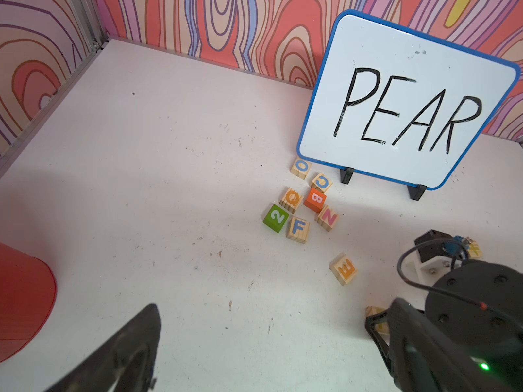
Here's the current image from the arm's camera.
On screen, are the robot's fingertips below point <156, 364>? No
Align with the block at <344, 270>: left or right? Right
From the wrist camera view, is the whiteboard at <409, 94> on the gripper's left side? No
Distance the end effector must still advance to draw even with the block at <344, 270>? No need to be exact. 18 centimetres
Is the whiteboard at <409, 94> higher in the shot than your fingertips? Yes
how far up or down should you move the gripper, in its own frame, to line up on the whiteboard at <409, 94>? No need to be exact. Up: 6 centimetres
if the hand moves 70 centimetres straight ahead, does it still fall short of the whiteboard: No
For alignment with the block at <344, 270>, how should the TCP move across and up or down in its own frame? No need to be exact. Right: 11 centimetres and down: 15 centimetres
